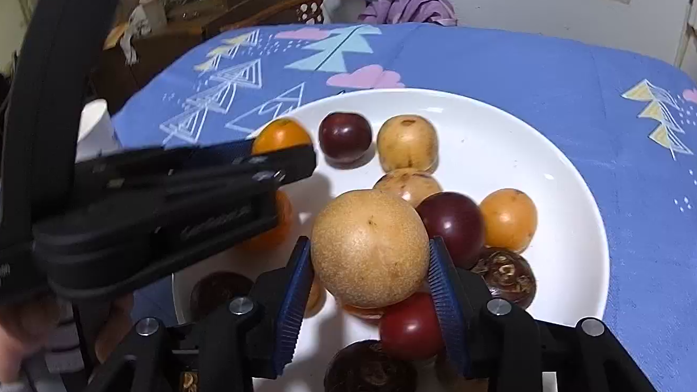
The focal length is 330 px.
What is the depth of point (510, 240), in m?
0.166
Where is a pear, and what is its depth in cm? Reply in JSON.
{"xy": [369, 249], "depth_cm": 10.5}
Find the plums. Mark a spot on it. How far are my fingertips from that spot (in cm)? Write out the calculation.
Where the fingertips would meet: at (374, 252), depth ≈ 12.9 cm
Plums: at (457, 225), depth ≈ 14.5 cm
Forward = object depth − fingertip depth = 14.5 − 12.9 = 1.6 cm
Right of the fingertips ≈ 3.8 cm
Down from the fingertips ≈ -0.8 cm
Distance = √(forward² + right² + down²) = √(1.6² + 3.8² + (-0.8)²) = 4.2 cm
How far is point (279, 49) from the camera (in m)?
0.441
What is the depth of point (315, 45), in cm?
43.1
